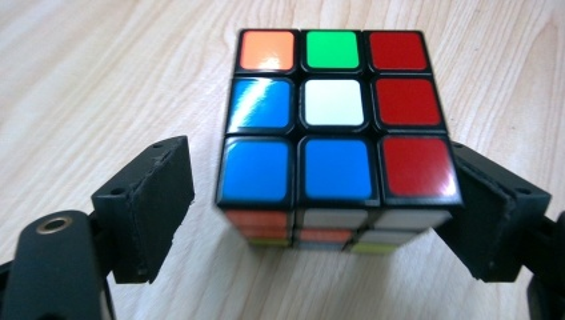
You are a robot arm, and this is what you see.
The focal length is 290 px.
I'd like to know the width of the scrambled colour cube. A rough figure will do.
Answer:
roughly 5 centimetres
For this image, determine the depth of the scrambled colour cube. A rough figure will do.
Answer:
It's about 7 centimetres away.
